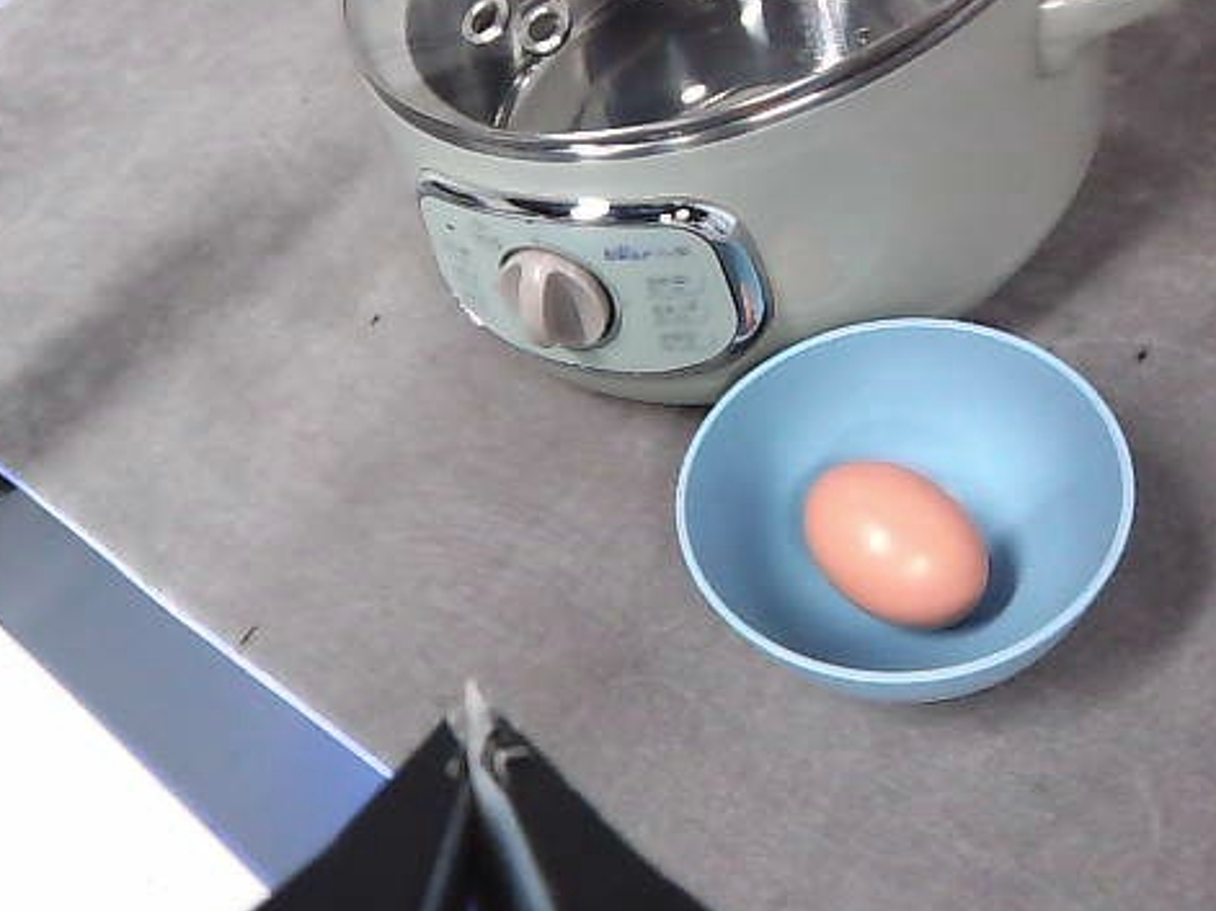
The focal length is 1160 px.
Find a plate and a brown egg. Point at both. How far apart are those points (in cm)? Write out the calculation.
Plate: at (1039, 434), depth ≈ 34.3 cm
Brown egg: at (897, 543), depth ≈ 33.4 cm
Difference across the image ≈ 5.5 cm
Depth difference = 34.3 − 33.4 = 0.9 cm
Straight-line distance = √(difference across the image² + depth difference²) = √(5.5² + 0.9²) = 5.6 cm
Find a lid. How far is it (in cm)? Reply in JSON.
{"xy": [664, 21], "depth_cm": 46.3}
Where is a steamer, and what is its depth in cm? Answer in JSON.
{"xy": [768, 150], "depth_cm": 31.2}
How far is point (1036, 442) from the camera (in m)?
0.34
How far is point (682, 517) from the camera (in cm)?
34.4
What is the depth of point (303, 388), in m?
0.51
